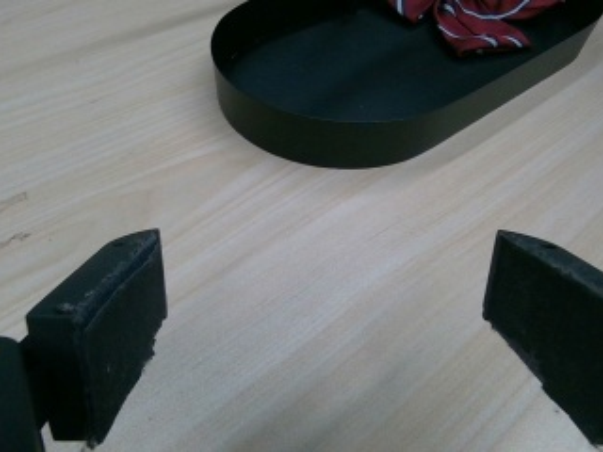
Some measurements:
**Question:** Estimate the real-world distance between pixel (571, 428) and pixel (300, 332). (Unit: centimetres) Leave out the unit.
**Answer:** 10.0

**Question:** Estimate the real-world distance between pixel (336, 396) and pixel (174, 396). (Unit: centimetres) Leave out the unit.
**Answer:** 5.8

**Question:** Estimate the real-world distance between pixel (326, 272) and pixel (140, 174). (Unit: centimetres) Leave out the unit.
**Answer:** 11.2

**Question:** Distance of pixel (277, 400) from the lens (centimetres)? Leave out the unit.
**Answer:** 14.5

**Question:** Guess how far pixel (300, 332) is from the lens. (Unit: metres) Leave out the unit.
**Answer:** 0.162

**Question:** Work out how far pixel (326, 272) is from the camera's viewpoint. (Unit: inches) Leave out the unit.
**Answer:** 7.0

